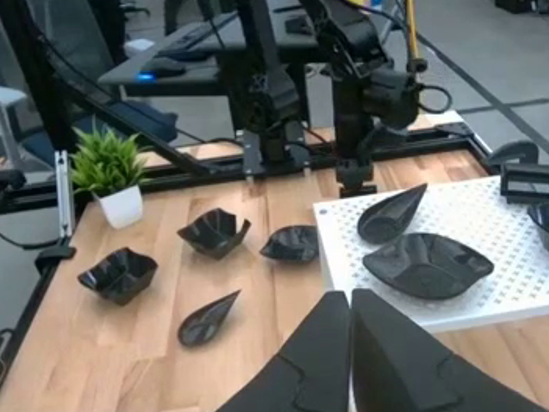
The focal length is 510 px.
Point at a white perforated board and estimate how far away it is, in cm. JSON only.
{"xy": [531, 289], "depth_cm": 44.6}
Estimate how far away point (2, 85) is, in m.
1.77
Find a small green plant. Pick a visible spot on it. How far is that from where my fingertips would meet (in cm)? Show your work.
Where the fingertips would meet: at (351, 310), depth ≈ 10.9 cm
Small green plant: at (107, 163), depth ≈ 78.7 cm
Ahead = object depth - fingertip depth = 78.7 - 10.9 = 67.8 cm
Right of the fingertips ≈ -31.2 cm
Down from the fingertips ≈ -11.1 cm
Straight-line distance = sqrt(ahead^2 + right^2 + down^2) = sqrt(67.8^2 + (-31.2)^2 + (-11.1)^2) = 75.5 cm
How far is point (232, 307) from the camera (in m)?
0.66
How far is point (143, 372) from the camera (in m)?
0.58
